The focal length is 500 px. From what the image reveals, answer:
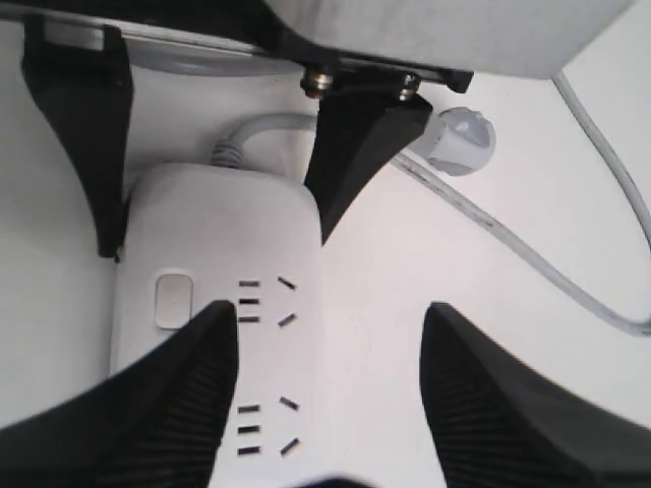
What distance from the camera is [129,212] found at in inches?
6.71

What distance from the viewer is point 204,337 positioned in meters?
0.10

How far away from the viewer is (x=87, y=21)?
0.13 metres

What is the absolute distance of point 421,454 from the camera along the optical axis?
230 mm

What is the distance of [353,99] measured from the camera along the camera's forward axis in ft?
0.59

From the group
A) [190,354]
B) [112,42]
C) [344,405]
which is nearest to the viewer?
[190,354]

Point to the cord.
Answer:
(529,249)

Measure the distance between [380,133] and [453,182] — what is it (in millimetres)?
116

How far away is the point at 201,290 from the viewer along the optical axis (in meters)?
0.17

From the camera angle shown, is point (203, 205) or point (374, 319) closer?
point (203, 205)

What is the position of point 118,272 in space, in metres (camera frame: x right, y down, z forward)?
(-0.072, 0.017, 0.176)

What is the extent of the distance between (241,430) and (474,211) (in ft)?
0.56

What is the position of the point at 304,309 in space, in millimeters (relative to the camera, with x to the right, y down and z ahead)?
(-8, 32, 186)

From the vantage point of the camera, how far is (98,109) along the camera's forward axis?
13.0cm

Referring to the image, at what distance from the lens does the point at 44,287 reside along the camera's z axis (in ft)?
0.58

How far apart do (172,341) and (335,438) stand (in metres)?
0.14

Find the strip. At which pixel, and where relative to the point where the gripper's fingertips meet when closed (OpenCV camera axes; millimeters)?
[218,224], offset (-40, -33, 60)

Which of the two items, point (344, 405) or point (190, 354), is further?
point (344, 405)

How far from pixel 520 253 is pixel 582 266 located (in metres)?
0.05
